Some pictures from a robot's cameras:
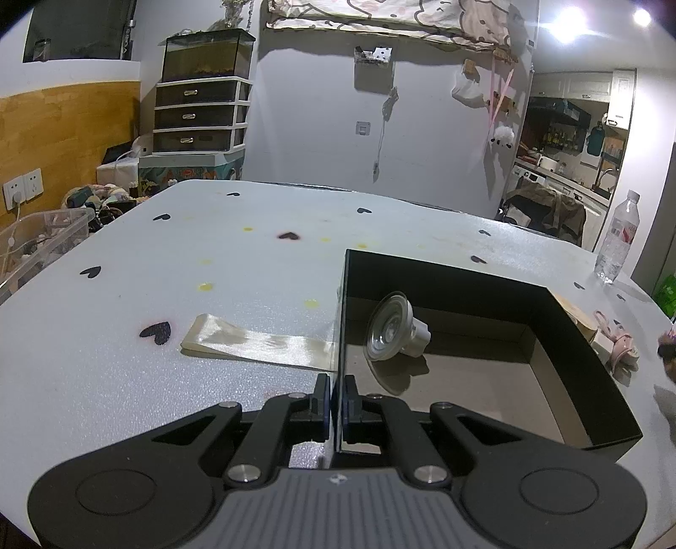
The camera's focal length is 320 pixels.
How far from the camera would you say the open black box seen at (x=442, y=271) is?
0.25 m.
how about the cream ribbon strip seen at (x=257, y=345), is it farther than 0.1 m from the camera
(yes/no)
Yes.
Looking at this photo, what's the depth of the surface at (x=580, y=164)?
2.12 m.
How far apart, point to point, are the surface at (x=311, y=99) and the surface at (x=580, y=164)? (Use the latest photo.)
2.72 m.
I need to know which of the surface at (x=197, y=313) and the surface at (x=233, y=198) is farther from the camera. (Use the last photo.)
The surface at (x=233, y=198).
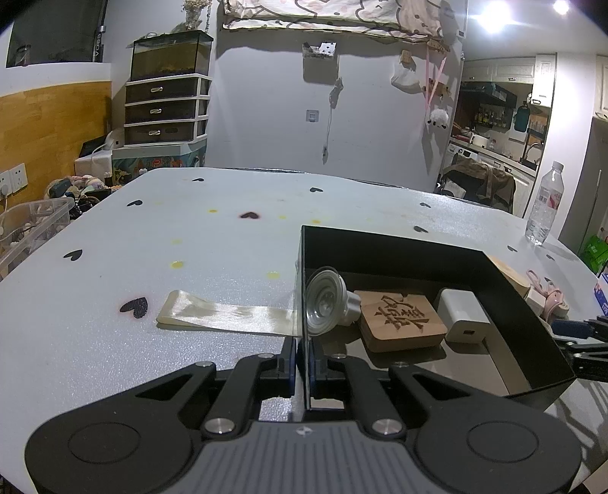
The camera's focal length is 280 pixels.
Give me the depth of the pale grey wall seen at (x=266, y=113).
1.09 m.
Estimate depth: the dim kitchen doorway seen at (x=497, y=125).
2.30 m.
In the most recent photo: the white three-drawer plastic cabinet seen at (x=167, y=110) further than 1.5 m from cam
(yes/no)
No.
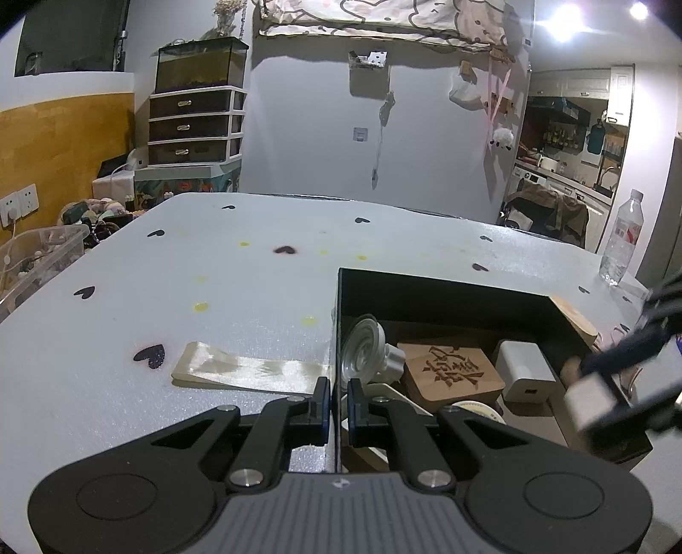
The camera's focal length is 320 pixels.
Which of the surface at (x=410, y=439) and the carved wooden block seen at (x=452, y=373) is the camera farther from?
The carved wooden block seen at (x=452, y=373).
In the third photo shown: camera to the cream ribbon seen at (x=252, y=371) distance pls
0.23 m.
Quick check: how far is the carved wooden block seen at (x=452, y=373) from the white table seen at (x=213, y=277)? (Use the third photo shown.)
0.27 m.
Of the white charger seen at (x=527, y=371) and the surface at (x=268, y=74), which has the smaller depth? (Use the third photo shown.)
The white charger seen at (x=527, y=371).
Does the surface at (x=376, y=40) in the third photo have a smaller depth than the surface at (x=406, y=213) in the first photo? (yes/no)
No.
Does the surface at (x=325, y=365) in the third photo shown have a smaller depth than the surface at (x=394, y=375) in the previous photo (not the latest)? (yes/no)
No.
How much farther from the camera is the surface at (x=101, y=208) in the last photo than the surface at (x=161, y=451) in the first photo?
0.74 m.
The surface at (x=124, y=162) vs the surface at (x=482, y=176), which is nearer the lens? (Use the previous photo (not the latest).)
The surface at (x=124, y=162).
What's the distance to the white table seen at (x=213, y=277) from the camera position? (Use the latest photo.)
0.34 m.
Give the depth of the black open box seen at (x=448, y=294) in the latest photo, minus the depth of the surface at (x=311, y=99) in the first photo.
-0.78 m.
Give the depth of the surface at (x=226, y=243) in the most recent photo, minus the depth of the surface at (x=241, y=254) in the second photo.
0.09 m.
